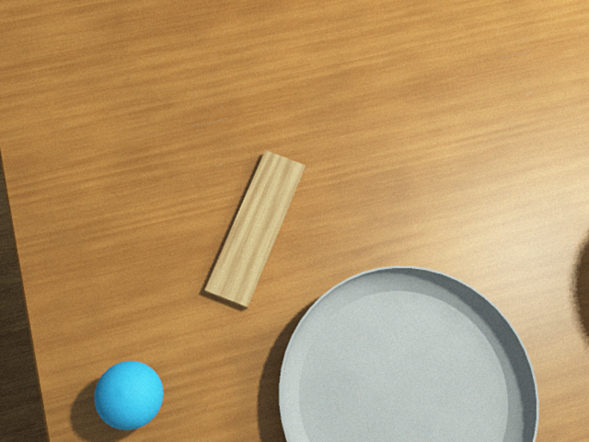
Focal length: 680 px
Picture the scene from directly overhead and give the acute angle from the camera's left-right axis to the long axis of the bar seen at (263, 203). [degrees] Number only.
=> 69
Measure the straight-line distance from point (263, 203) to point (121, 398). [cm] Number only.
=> 16.8
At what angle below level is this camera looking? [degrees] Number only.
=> 72
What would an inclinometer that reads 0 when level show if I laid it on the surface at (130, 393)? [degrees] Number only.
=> 11
